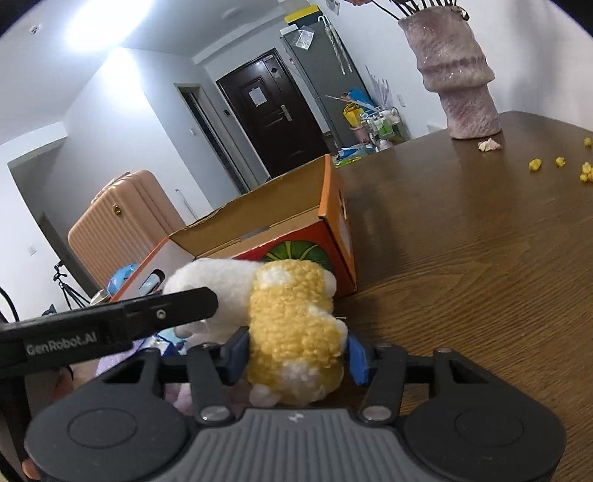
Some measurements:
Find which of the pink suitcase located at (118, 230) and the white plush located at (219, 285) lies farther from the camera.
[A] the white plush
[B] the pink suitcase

[B] the pink suitcase

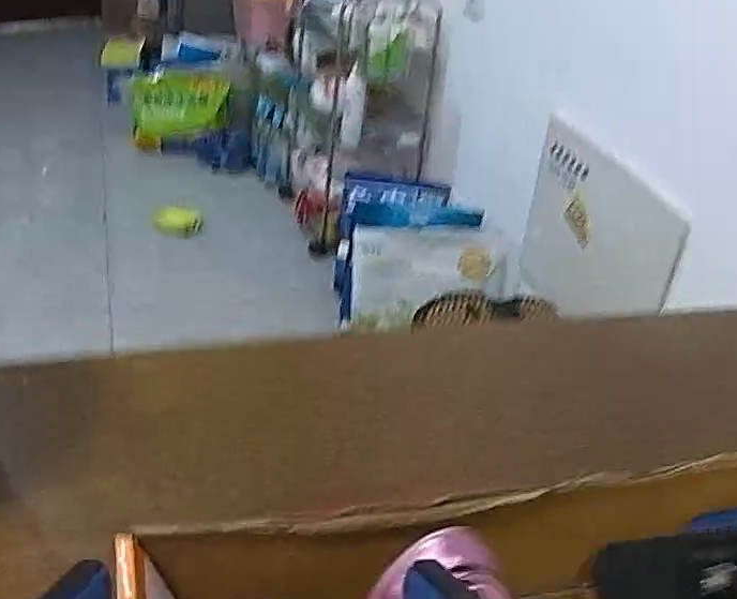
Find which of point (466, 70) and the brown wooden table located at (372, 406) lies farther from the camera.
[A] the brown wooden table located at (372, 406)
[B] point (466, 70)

[B] point (466, 70)

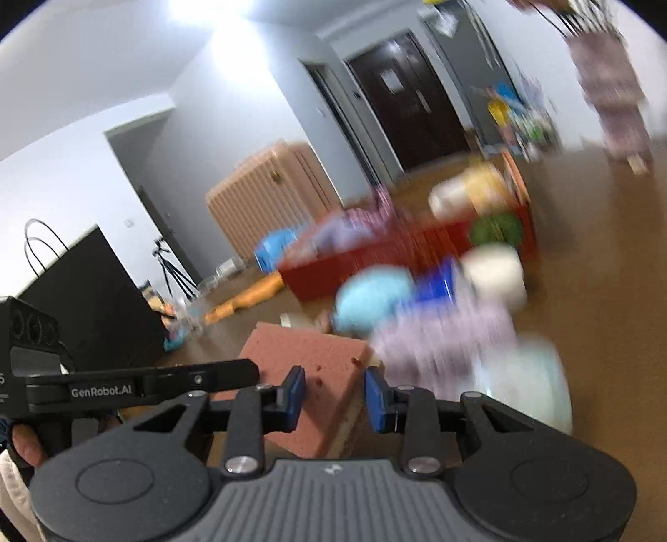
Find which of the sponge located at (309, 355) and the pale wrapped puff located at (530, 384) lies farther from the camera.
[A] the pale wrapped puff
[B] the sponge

[B] the sponge

